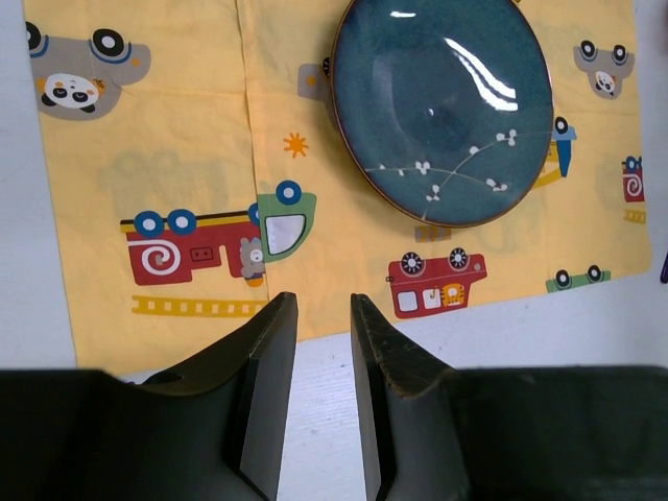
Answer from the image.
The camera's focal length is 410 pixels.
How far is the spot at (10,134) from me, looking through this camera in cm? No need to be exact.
25 centimetres

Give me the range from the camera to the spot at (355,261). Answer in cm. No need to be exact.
33 centimetres

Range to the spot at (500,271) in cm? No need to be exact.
38 centimetres

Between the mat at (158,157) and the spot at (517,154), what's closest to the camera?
The mat at (158,157)

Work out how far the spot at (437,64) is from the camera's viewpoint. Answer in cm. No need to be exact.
34 centimetres

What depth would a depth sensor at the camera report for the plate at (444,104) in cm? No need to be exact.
35 centimetres

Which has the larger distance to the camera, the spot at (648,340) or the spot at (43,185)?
The spot at (648,340)

